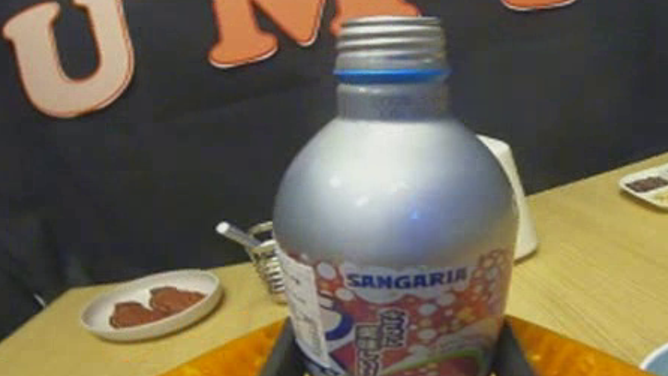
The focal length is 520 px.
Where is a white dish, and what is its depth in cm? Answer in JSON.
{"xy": [184, 279], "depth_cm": 55.9}
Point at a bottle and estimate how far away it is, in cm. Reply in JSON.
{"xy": [391, 196], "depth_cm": 10.4}
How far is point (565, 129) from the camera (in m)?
0.780
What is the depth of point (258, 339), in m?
0.136
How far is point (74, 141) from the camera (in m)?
0.741
